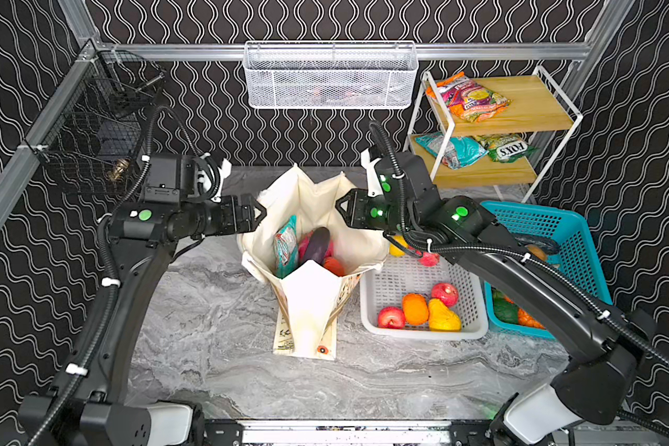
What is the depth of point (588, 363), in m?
0.44
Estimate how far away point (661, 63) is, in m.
0.76
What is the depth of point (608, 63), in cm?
91.1
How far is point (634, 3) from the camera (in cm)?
84.0
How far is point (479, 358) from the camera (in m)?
0.87
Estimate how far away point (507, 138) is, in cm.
103.0
